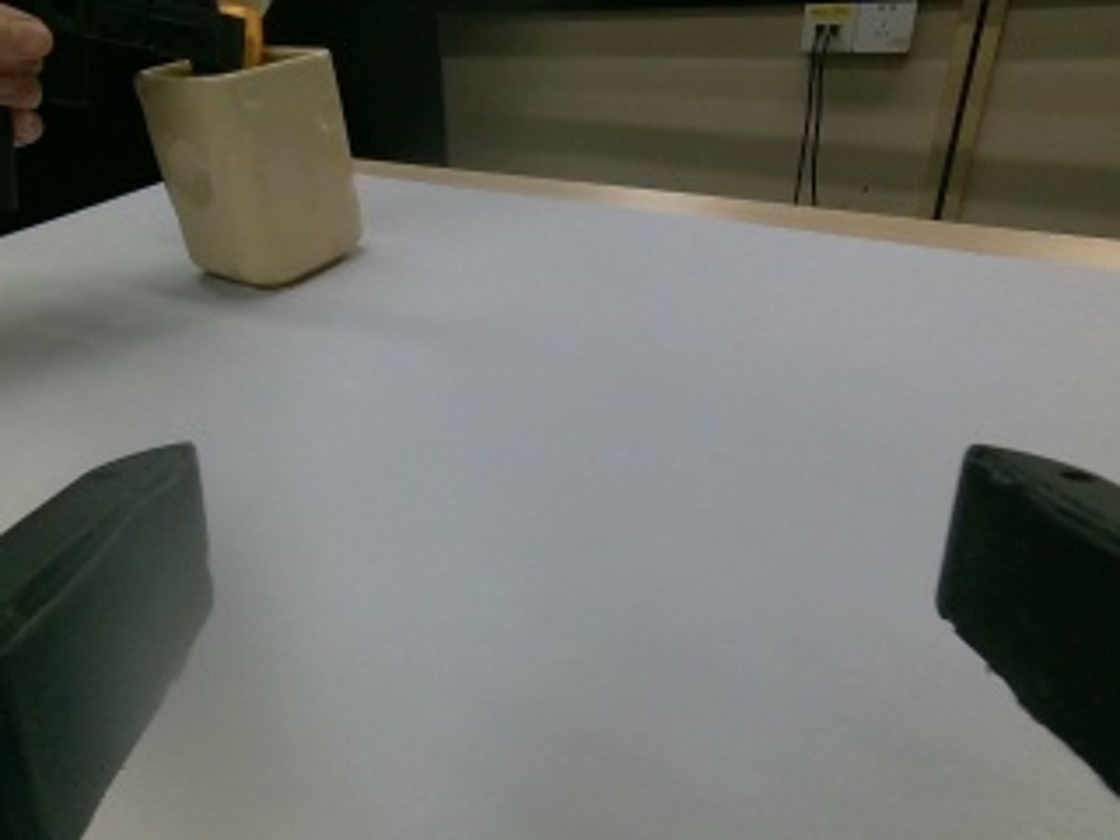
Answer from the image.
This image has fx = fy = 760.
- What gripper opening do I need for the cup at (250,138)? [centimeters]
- 9.6 centimeters
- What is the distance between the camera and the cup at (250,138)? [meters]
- 0.364 meters
